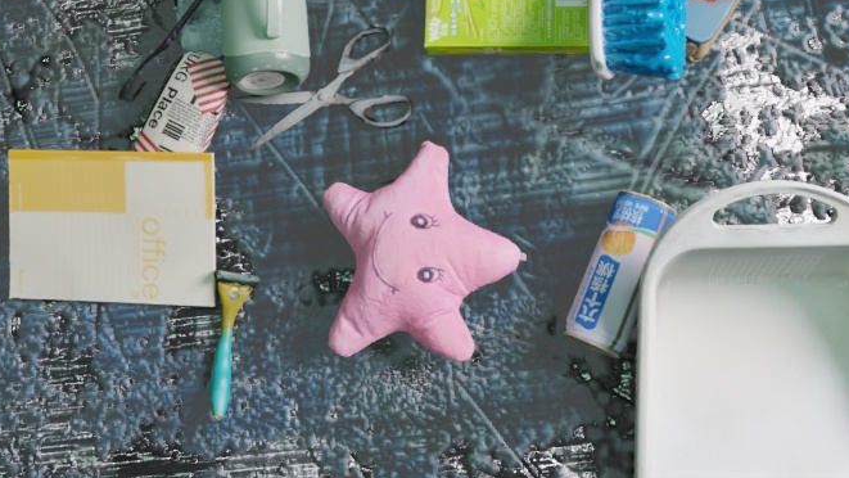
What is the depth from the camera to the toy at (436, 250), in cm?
103.4
